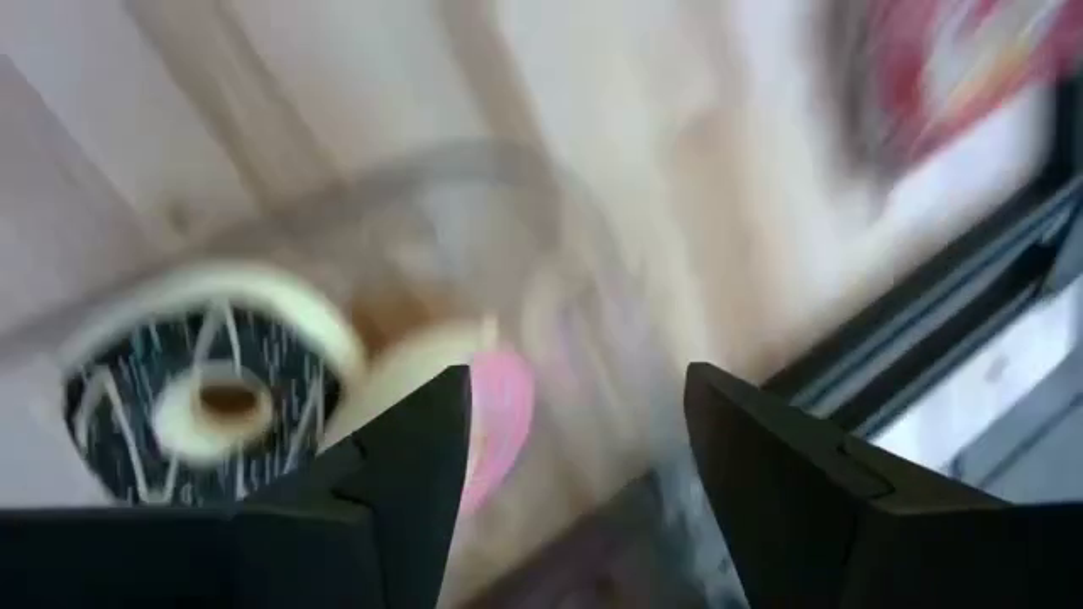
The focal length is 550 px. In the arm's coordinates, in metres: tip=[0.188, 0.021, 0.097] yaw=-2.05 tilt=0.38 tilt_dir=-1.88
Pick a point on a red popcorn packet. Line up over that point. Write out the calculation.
Red popcorn packet: at (960, 51)
Going straight down, the gripper lands at: (459, 268)
Offset right in the picture: about 0.242 m
Offset up in the picture: about 0.089 m
Picture right, in the arm's axes = (cos(yaw), sin(yaw)) = (cos(-2.05), sin(-2.05)) = (-0.461, -0.887)
Picture up, in the arm's axes = (-sin(yaw), cos(yaw)) = (0.887, -0.461)
Move = offset right * picture right + offset up * picture up = 0.242 * (-0.461, -0.887) + 0.089 * (0.887, -0.461) = (-0.033, -0.256) m
New position = tip + move = (0.188, 0.021) + (-0.033, -0.256) = (0.155, -0.235) m
Distance to move = sqrt((-0.033)^2 + (-0.256)^2) = 0.258 m
Lined up before the move (within 0.02 m)? 0.258 >= 0.02, so no
